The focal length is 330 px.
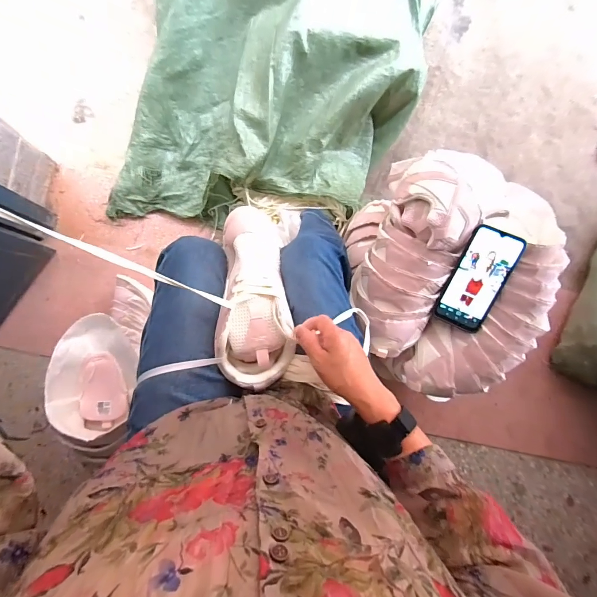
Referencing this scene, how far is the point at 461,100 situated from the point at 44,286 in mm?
1381

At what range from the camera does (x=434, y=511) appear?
1.026 ft

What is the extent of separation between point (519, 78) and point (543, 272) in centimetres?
103.0

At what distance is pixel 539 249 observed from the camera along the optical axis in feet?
1.68

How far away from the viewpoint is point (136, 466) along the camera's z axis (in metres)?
0.32

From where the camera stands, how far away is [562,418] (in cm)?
96.9

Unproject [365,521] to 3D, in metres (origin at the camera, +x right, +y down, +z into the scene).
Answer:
(0.048, 0.158, 0.235)

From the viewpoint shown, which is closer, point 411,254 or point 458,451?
point 411,254

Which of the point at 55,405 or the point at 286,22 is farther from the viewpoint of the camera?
the point at 286,22

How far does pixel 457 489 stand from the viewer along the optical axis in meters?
0.31

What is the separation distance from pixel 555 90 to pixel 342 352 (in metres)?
1.35

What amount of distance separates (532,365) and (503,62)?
40.52 inches

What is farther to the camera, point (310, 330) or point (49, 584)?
point (310, 330)

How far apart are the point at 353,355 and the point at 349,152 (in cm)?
68.4

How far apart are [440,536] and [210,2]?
1.07m

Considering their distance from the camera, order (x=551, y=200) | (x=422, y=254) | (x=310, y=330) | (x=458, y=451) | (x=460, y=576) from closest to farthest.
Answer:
(x=460, y=576) → (x=310, y=330) → (x=422, y=254) → (x=458, y=451) → (x=551, y=200)

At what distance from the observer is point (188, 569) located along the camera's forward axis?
0.613 ft

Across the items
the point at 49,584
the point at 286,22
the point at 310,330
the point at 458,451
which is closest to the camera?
the point at 49,584

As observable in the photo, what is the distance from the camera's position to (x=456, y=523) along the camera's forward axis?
30.3cm

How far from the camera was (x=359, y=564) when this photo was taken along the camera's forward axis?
0.20 metres

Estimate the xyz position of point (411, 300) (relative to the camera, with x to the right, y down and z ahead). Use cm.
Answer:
(18.3, 0.3, 53.3)

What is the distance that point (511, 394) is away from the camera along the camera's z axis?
0.98 metres

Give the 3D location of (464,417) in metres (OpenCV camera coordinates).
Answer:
(0.479, 0.343, 0.953)
